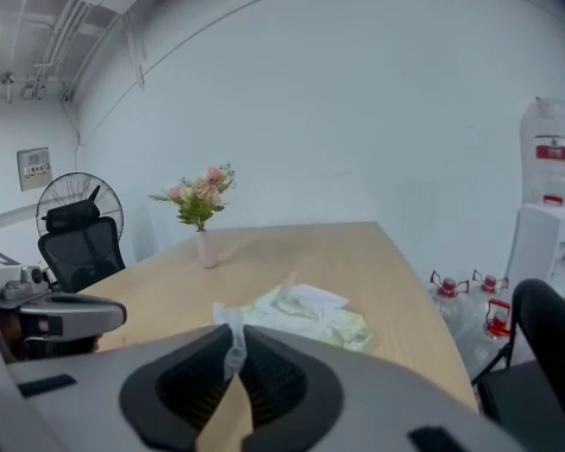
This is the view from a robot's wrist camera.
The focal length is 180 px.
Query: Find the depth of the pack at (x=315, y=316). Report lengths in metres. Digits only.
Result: 0.213
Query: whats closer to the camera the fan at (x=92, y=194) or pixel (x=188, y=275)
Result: pixel (x=188, y=275)
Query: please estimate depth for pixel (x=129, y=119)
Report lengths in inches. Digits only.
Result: 42.6
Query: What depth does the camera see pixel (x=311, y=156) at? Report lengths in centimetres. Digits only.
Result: 84.5
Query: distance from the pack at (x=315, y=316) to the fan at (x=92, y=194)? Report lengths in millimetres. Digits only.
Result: 1651
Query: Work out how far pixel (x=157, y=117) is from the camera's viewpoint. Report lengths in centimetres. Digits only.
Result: 100.7
